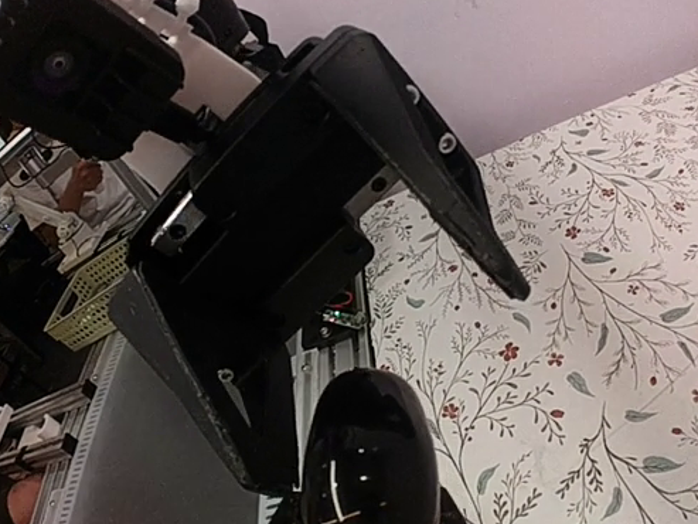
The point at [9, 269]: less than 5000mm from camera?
yes
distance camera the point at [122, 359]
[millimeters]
The depth is 758mm.
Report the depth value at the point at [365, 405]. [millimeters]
Its depth is about 86mm.
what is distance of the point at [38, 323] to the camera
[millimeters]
I'd estimate 3313mm.
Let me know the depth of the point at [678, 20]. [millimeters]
Depth: 599mm.
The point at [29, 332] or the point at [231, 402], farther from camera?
It's the point at [29, 332].
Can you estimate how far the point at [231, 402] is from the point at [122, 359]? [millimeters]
Roughly 740mm.
